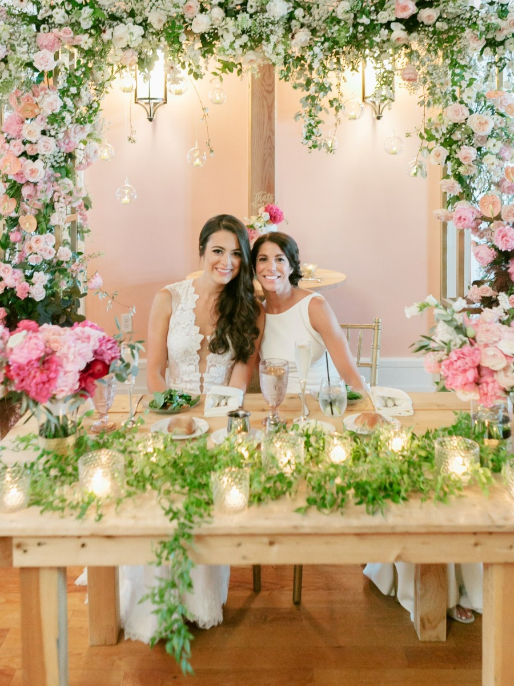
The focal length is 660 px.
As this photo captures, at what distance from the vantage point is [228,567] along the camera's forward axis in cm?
215

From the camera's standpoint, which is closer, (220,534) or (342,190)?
(220,534)

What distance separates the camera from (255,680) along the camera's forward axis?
1.82m

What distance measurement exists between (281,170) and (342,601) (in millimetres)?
3128

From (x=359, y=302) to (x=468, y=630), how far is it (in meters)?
2.89

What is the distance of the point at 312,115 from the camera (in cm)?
254

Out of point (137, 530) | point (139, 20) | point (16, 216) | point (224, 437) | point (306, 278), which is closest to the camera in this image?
point (137, 530)

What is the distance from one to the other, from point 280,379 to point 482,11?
4.96 feet

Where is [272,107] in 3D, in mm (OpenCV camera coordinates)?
(94, -1453, 4070)

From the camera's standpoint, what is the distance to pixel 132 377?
5.34 ft

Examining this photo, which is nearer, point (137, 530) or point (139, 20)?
point (137, 530)

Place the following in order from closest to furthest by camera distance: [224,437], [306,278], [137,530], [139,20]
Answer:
1. [137,530]
2. [224,437]
3. [139,20]
4. [306,278]

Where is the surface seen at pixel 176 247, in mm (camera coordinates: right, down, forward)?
(-564, -668, 4598)

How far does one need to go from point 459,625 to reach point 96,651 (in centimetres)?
111

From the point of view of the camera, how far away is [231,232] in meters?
2.55

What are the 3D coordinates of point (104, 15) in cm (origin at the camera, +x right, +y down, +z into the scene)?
(-51, -109, 220)

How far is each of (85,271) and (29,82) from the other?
0.86 meters

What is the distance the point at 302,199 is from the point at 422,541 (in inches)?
140

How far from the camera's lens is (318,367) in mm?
2771

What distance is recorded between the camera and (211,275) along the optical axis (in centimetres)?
263

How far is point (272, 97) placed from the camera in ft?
13.3

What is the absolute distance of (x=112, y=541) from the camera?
4.18 feet

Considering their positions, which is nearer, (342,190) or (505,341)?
(505,341)
